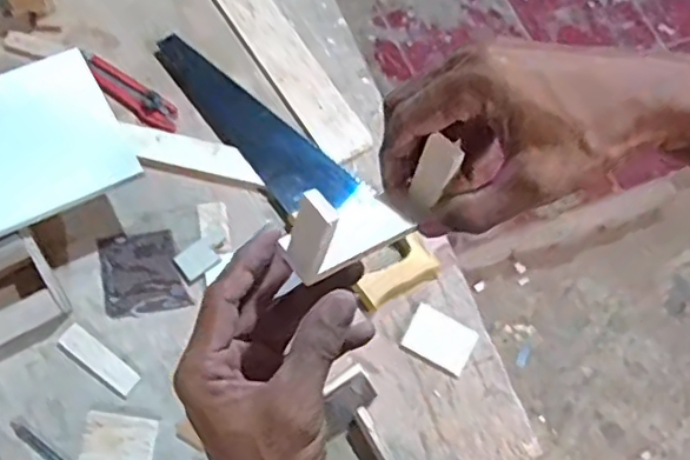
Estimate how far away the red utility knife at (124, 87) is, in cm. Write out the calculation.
Edge pixels: (82, 56), (177, 119)
True size parallel to the image plane ≈ 13.1 cm
Size in pixels = √((177 − 82)² + (119 − 56)²) = 114 px
Focal length ≈ 690 px
Depth = focal length × true size ÷ size in pixels = 690 × 13.1 ÷ 114 = 79.3 cm
